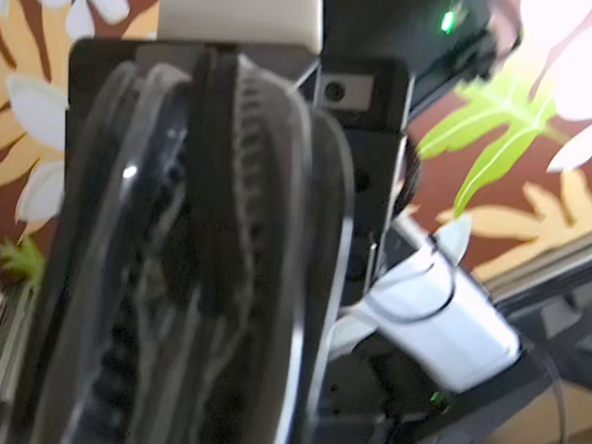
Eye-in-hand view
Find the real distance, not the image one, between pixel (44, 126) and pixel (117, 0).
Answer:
Approximately 153 millimetres.
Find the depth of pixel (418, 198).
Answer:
Approximately 757 millimetres.
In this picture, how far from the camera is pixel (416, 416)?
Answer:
Approximately 481 millimetres.
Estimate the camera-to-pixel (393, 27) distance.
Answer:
Approximately 239 millimetres.
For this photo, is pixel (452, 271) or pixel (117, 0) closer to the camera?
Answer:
Pixel (452, 271).
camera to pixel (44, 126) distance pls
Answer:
Approximately 615 millimetres.
